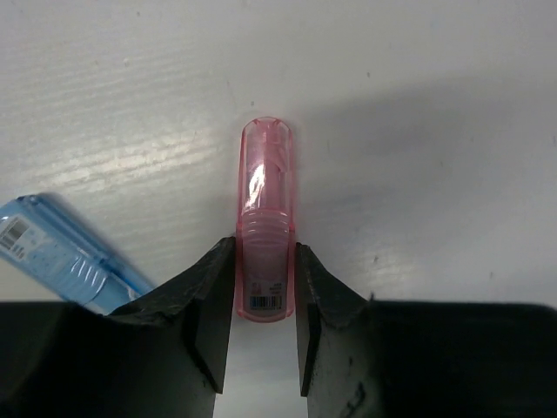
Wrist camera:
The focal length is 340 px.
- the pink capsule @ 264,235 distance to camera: 14.0 cm.
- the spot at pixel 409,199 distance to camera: 15.6 cm.
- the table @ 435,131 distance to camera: 15.3 cm.
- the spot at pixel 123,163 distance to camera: 14.3 cm.
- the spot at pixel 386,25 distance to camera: 14.4 cm.
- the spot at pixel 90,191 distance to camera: 14.3 cm.
